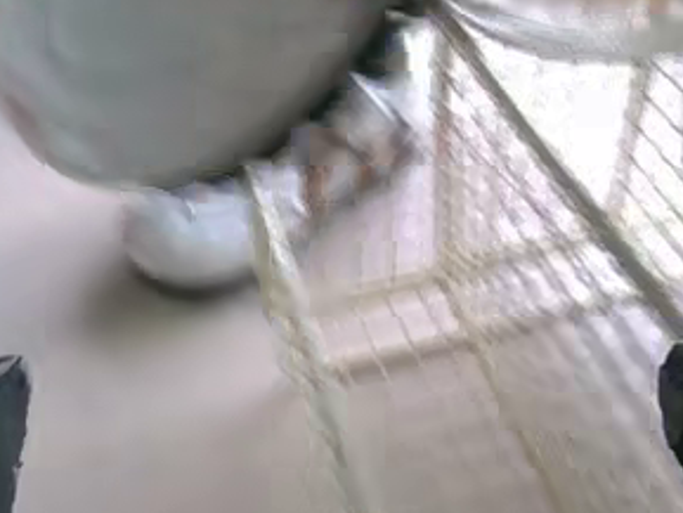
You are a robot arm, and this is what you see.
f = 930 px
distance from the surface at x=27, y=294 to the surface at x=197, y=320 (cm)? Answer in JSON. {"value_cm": 7.8}
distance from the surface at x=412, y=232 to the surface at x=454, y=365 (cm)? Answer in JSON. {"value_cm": 7.0}
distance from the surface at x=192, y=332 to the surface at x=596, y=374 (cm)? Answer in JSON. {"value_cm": 15.3}
